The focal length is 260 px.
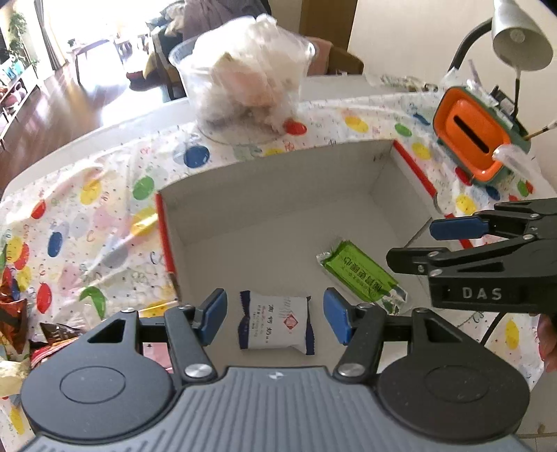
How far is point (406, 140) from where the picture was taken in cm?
45.5

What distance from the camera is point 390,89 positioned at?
22.24 inches

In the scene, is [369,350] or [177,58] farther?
[177,58]

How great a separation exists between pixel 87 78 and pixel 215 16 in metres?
2.281

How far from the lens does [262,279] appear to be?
0.300 metres

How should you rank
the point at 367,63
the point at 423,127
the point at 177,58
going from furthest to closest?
1. the point at 367,63
2. the point at 423,127
3. the point at 177,58

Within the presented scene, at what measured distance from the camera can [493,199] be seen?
37.9 cm

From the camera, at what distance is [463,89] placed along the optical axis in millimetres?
347

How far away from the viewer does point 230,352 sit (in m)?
0.255

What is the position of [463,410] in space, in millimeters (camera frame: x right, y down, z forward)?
(42, 40, 36)

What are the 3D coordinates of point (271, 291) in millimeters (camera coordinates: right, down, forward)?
(-5, 68, 293)

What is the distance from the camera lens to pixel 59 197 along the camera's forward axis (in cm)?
34.6

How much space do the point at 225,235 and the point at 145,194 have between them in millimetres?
149

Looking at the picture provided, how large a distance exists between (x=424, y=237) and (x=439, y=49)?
30.47 inches

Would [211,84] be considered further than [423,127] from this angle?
No

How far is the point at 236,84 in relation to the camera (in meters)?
0.310

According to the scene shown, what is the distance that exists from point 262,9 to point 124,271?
1.852m

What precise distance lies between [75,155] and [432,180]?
0.693 m

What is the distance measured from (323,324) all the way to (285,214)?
0.147m

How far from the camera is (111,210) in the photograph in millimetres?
340

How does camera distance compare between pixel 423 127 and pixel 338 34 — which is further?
pixel 338 34

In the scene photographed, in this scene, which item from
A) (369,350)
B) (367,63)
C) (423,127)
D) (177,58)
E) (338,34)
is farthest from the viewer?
(338,34)

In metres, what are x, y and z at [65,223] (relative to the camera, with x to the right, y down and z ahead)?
(-0.342, -0.014, 0.323)
